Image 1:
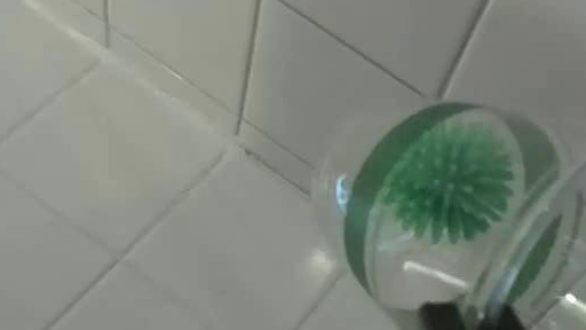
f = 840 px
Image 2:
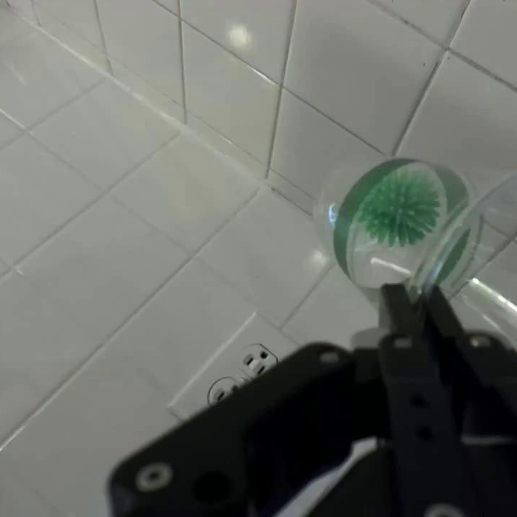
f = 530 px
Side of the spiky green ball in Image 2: right.
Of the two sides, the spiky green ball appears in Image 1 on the right.
